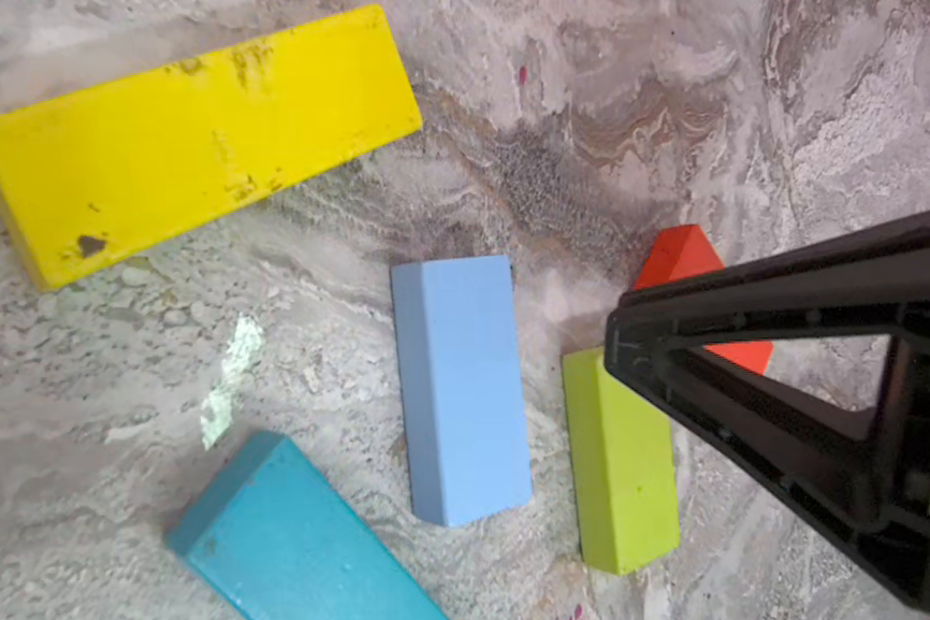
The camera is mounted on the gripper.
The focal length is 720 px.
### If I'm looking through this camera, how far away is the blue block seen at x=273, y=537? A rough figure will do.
15 cm.

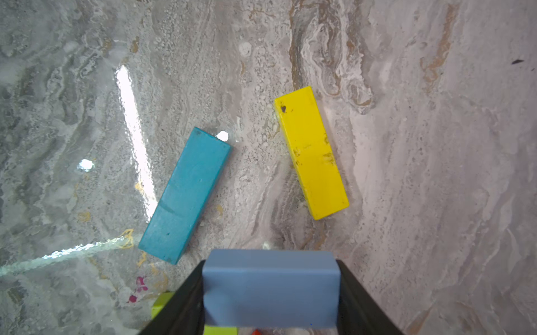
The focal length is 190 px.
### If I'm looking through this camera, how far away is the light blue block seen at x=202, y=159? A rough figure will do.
13 cm.

